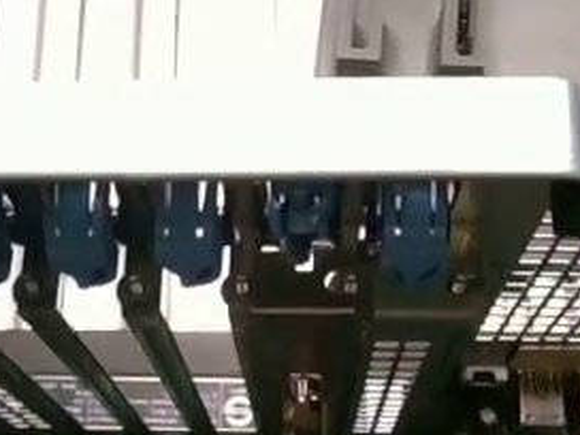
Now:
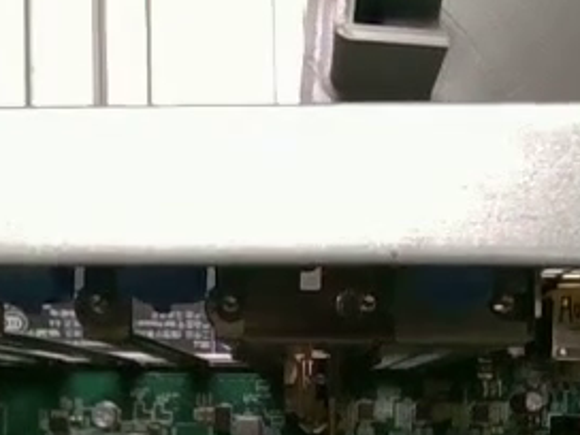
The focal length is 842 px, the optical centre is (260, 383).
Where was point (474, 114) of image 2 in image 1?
[416, 83]
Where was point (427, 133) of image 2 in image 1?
[384, 95]
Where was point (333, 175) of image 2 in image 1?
[319, 121]
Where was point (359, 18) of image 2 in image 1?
hidden
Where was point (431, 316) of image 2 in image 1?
[401, 295]
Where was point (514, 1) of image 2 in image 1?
hidden
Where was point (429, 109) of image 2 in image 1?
[385, 81]
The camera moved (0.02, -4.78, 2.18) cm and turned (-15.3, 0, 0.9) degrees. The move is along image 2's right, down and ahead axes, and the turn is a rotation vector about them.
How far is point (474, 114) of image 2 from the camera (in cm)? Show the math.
Same point in image 1: (416, 83)
Lens distortion: small
Without the rotation = (416, 83) rotated by (15.3, 0, -0.9) degrees = (432, -208)
Parallax in y = -208 - 114 = -322 px
Pixels from centre = -208 - 383 = -591 px
Depth = (focal length * move down - pixels from centre * move ahead) / parallax = (842 * (-4.78) - (-591) * 2.18) / (-322) = (-4024.76 - (-1288.38)) / (-322) = -2736.38 / (-322) = 8.5 cm
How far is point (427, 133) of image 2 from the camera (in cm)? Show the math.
Same point in image 1: (384, 95)
Lens distortion: small
Without the rotation = (384, 95) rotated by (15.3, 0, -0.9) degrees = (395, -191)
Parallax in y = -191 - 133 = -324 px
Pixels from centre = -191 - 383 = -574 px
Depth = (focal length * move down - pixels from centre * move ahead) / parallax = (842 * (-4.78) - (-574) * 2.18) / (-324) = (-4024.76 - (-1251.32)) / (-324) = -2773.44 / (-324) = 8.6 cm
